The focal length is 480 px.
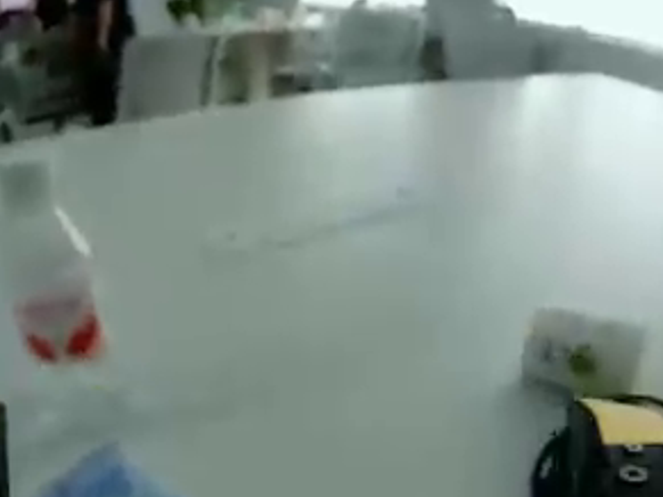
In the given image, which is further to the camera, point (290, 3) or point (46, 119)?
point (290, 3)

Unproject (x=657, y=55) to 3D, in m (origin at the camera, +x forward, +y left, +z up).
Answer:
(1.792, -1.587, 0.857)

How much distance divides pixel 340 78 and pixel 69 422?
251.2 cm

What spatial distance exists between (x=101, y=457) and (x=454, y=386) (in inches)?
8.89

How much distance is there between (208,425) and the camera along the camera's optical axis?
279mm

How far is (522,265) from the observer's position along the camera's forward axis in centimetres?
45.4

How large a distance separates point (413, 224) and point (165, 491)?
0.383 m

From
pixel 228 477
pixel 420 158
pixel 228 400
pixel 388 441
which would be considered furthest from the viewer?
pixel 420 158

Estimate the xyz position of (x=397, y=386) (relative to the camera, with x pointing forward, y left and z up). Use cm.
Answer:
(31.6, -4.5, -9.3)

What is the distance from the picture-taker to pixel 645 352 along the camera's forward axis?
33.3 centimetres

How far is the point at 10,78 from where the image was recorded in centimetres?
217.1

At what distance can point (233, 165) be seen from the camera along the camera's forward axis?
2.245 ft

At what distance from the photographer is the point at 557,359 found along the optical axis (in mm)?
284

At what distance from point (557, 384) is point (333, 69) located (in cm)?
250.0

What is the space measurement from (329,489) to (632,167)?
0.773 meters

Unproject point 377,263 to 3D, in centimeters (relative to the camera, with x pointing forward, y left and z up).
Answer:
(45.7, -4.3, -1.4)

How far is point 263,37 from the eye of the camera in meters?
3.029

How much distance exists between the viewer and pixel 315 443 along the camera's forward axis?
0.895ft

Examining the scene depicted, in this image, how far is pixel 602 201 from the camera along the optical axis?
59.6 centimetres

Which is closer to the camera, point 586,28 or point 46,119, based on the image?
point 586,28

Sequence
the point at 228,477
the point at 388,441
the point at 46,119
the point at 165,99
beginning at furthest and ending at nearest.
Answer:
the point at 46,119
the point at 165,99
the point at 388,441
the point at 228,477

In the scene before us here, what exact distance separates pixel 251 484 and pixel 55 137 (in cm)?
83.3
